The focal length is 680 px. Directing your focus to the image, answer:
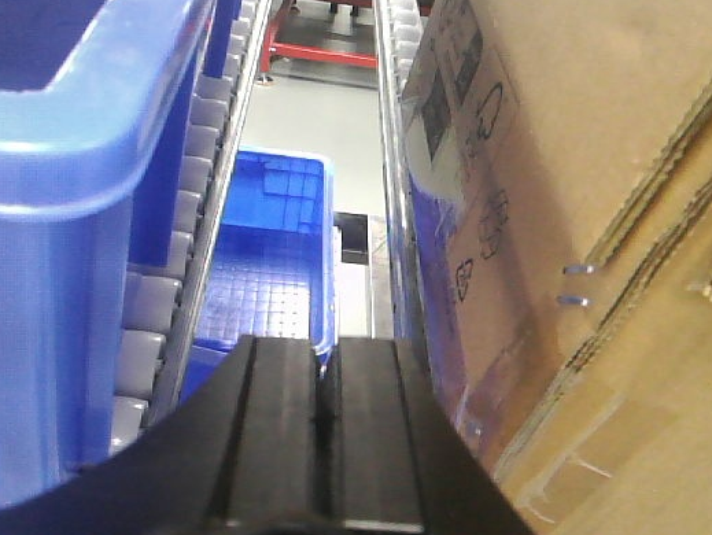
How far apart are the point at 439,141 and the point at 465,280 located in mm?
108

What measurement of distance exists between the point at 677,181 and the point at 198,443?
11.7 centimetres

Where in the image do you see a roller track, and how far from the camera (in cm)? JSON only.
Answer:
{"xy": [180, 284], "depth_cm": 34.3}

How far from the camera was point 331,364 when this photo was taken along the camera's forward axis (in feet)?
0.35

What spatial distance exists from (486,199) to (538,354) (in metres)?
0.08

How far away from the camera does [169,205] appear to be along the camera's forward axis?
31.8 cm

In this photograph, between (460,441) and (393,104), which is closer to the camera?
(460,441)

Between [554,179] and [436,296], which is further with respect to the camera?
[436,296]

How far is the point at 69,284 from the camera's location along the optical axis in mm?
163

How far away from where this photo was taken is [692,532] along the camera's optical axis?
0.798ft

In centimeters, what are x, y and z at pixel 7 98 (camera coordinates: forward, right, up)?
(11.3, -6.0, 2.9)

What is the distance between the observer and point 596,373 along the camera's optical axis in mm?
177

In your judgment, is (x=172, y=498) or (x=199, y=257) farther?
(x=199, y=257)

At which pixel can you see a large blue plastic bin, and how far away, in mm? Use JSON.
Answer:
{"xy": [24, 146], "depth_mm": 110}

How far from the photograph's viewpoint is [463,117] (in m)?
0.31

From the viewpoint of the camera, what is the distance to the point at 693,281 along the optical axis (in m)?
0.15

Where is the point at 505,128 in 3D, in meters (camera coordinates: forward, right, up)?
(0.248, 0.054, 0.050)

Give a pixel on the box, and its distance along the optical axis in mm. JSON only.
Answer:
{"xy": [612, 214], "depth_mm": 166}

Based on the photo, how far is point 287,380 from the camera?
0.10 m

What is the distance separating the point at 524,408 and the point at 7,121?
15.5cm
